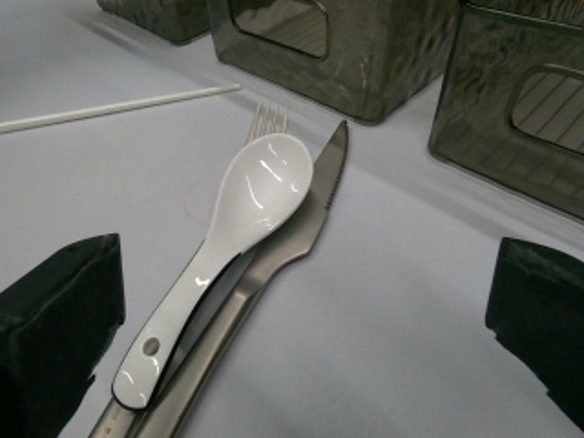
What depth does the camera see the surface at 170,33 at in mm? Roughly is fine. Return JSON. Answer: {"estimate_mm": 323}
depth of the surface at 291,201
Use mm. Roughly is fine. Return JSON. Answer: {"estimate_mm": 181}
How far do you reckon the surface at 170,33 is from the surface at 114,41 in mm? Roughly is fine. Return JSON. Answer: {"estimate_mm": 63}
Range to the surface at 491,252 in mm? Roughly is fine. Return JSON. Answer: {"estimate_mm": 172}
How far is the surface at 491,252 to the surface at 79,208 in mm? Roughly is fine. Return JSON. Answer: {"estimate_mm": 201}
